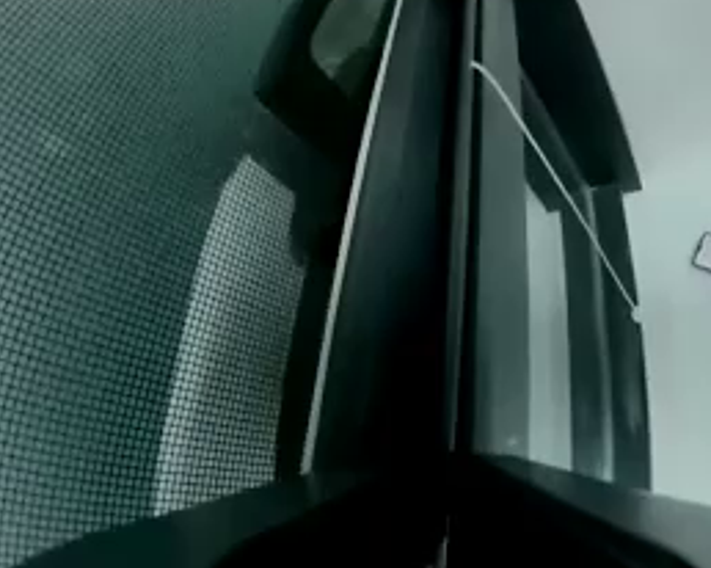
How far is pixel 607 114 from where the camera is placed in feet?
2.010

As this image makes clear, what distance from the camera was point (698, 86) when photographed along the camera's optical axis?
517 millimetres

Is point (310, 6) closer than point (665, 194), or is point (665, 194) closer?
point (310, 6)

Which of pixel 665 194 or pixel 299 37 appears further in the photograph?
pixel 665 194

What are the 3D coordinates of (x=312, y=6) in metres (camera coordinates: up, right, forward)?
(0.125, -0.023, 0.170)

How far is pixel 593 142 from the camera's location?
2.218ft

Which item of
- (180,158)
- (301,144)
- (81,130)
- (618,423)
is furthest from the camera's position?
(618,423)

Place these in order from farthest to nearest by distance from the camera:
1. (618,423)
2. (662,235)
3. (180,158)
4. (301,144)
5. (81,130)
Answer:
(662,235)
(618,423)
(301,144)
(180,158)
(81,130)

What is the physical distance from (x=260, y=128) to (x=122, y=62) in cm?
6.8

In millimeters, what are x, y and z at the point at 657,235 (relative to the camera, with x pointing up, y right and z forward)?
(97, 617, 712)

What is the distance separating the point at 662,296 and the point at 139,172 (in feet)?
2.794

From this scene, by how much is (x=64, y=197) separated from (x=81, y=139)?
0.022 meters

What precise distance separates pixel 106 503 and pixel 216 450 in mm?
43

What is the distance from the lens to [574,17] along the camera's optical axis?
0.465 meters

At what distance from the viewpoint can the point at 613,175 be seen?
0.747 m

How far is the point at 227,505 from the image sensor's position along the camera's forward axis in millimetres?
71

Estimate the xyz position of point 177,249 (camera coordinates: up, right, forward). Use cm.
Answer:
(1.3, -6.8, 15.8)

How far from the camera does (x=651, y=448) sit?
1.963ft

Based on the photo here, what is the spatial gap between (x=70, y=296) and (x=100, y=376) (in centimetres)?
2.8

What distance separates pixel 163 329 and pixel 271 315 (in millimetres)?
48

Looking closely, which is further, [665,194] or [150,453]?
[665,194]

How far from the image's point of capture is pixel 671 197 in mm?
714

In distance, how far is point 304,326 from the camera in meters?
0.197
